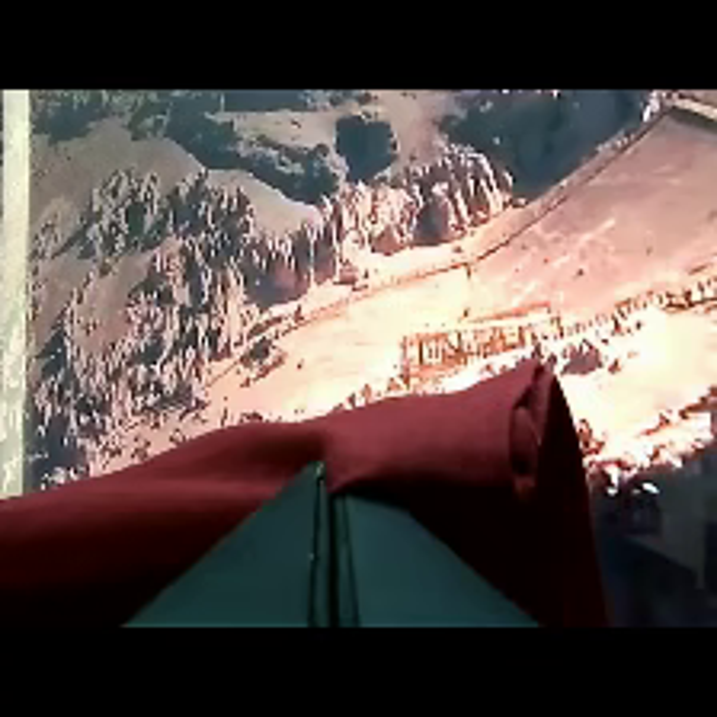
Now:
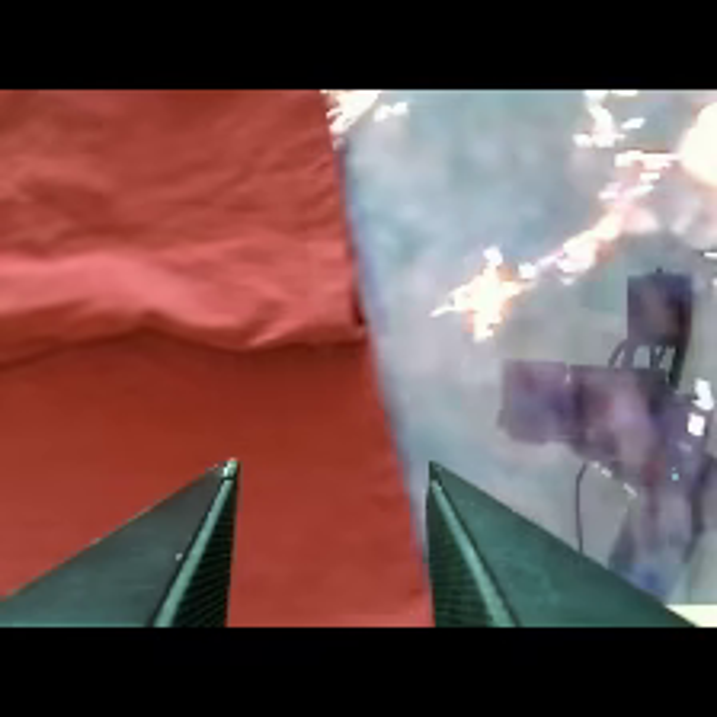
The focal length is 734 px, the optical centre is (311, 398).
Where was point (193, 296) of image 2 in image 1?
out of view
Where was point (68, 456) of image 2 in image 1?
out of view
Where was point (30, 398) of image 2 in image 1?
out of view
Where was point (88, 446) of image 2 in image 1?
out of view
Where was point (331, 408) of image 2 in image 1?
out of view
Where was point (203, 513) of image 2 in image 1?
on the gripper
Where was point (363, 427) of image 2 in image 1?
out of view
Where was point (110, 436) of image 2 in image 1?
out of view
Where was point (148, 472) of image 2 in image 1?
out of view
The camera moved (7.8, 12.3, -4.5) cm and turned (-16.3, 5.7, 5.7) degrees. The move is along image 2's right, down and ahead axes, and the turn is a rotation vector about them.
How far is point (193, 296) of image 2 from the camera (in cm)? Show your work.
Same point in image 1: out of view, so can't triangulate
Depth by eye: about 33.6 cm
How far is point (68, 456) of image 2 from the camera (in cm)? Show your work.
Same point in image 1: out of view, so can't triangulate
Depth by eye: about 37.6 cm
